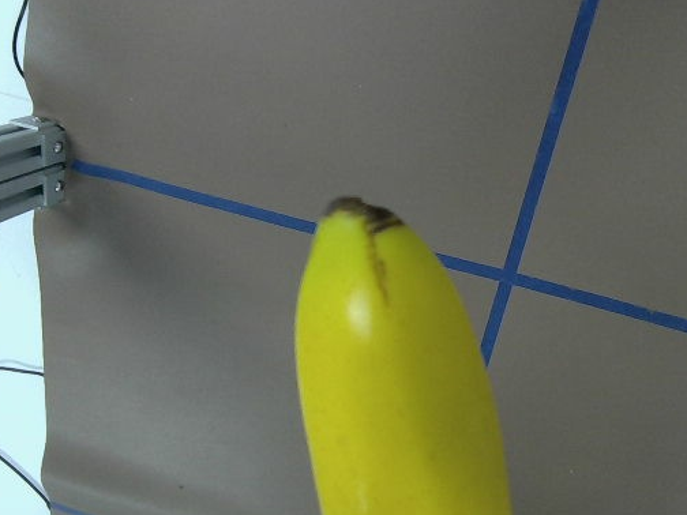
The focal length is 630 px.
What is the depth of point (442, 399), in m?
0.130
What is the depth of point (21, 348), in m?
0.761
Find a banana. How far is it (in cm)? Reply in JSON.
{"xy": [404, 435], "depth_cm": 12.7}
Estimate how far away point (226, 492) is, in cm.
61.6
